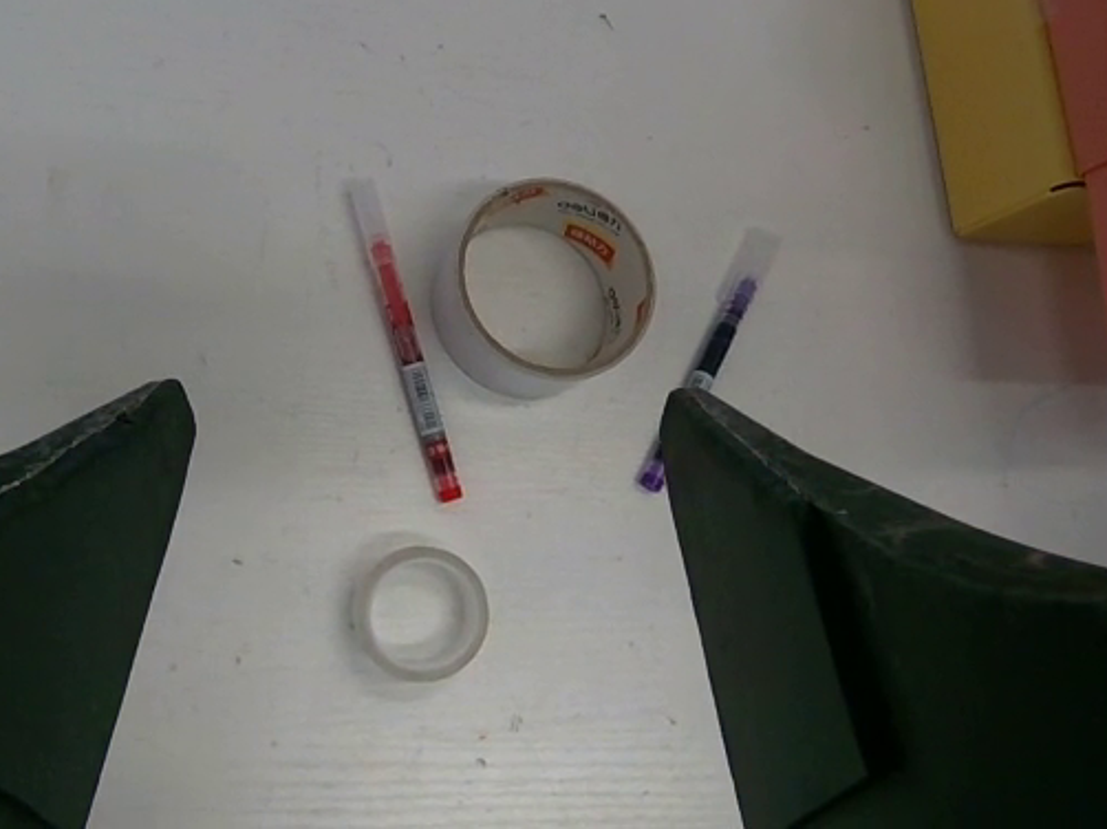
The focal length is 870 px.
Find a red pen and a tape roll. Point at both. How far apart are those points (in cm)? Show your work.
Red pen: pixel (422, 404), depth ≈ 35.7 cm
Tape roll: pixel (554, 206), depth ≈ 37.1 cm
Difference across the image ≈ 10.0 cm
Depth difference = 37.1 - 35.7 = 1.4 cm
Straight-line distance = sqrt(difference across the image^2 + depth difference^2) = sqrt(10.0^2 + 1.4^2) = 10.1 cm
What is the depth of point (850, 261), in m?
0.43
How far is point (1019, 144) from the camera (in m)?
0.40
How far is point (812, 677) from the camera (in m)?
0.09
